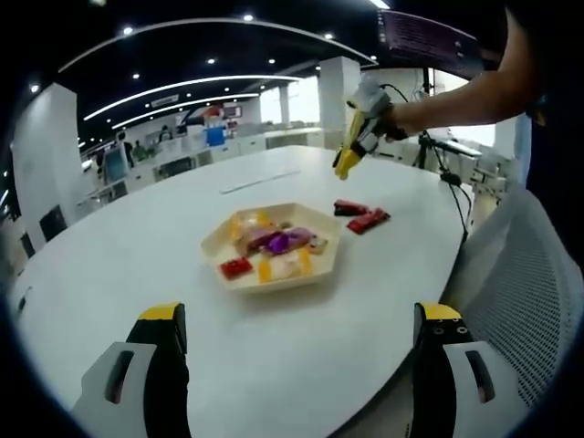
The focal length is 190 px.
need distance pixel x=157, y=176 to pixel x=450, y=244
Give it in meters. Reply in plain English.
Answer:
The segment joining pixel x=157, y=176 and pixel x=450, y=244 has a length of 2.876 meters.
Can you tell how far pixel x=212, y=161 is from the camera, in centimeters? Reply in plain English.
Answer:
The distance between the lens and pixel x=212, y=161 is 220.5 centimeters.
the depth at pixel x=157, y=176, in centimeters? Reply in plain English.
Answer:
Along the camera's viewing axis, pixel x=157, y=176 is 203.3 centimeters out.
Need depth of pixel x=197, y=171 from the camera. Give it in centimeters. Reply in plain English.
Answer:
The distance between the lens and pixel x=197, y=171 is 91.9 centimeters.
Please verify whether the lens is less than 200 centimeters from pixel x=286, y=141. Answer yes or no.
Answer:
no
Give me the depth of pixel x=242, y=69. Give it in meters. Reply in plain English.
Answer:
From where the picture was taken, pixel x=242, y=69 is about 3.910 meters away.
